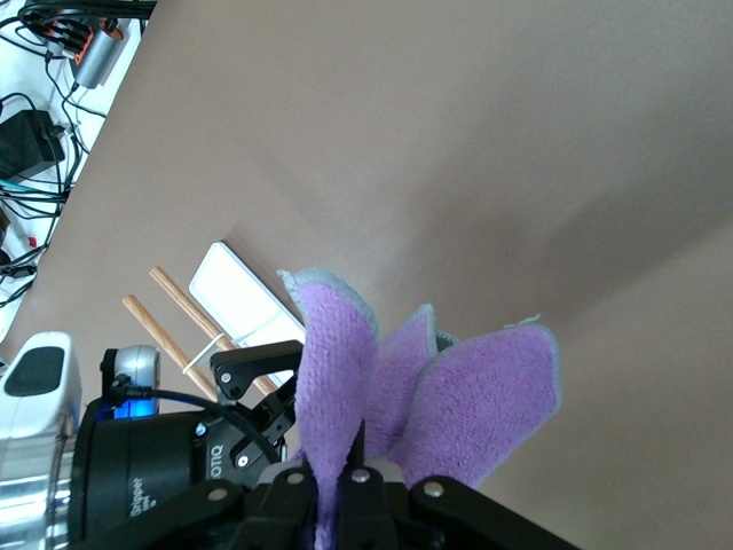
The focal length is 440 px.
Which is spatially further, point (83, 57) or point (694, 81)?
point (83, 57)

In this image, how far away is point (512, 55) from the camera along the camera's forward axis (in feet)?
1.334

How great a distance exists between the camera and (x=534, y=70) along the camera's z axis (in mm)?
403

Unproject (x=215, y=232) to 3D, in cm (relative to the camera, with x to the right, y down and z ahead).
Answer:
(-21.4, -6.3, 61.8)

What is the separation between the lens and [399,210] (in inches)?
19.50

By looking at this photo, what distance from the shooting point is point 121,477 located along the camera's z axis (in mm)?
235

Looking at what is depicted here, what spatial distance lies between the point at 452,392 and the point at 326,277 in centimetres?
6.4

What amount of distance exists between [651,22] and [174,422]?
46.5 centimetres

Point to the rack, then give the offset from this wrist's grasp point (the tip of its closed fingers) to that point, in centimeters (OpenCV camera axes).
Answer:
[235, 292], offset (-17.9, -3.7, 46.2)

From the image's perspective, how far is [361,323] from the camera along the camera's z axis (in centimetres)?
14.3

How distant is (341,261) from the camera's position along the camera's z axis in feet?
1.786

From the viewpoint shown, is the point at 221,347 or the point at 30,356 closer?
the point at 30,356

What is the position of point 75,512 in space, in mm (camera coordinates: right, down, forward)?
(-151, 121, 226)

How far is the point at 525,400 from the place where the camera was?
16.7 cm

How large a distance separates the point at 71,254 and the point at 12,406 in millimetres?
628

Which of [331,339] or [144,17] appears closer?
[331,339]

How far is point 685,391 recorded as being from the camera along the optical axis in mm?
421

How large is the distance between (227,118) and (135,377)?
1.239 feet
